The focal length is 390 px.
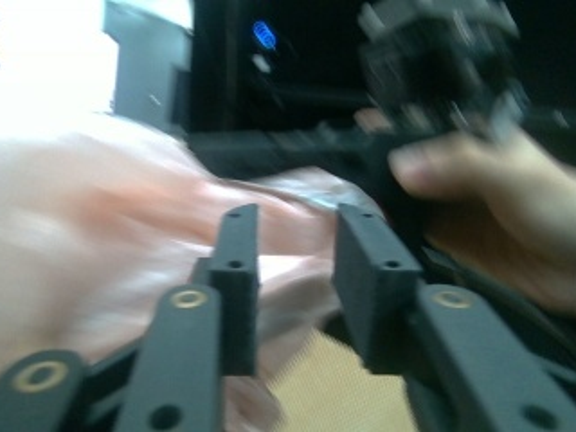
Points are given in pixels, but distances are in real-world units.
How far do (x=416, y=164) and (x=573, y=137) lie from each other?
1051 mm

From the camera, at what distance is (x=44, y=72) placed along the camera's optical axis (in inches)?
61.54

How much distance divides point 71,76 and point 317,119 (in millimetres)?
1104

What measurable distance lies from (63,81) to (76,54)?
0.130 m

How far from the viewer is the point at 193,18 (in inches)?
52.83

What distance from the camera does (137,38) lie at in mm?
4378

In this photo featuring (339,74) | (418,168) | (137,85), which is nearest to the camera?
(418,168)

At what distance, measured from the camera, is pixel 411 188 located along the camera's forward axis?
180 mm

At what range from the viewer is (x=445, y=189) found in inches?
7.18

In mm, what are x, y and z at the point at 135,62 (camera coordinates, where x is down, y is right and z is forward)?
(-1797, -1777, 4427)

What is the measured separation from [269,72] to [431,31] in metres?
1.461

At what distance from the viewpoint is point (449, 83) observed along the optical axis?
191 millimetres

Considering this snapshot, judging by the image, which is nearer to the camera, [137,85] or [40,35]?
[40,35]

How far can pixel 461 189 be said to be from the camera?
18.4 centimetres

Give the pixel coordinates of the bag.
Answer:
[11,251]

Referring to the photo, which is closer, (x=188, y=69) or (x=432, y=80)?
(x=432, y=80)

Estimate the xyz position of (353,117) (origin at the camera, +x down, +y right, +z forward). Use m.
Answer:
(-0.332, 0.220, 1.345)

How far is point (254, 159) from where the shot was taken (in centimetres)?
17.9
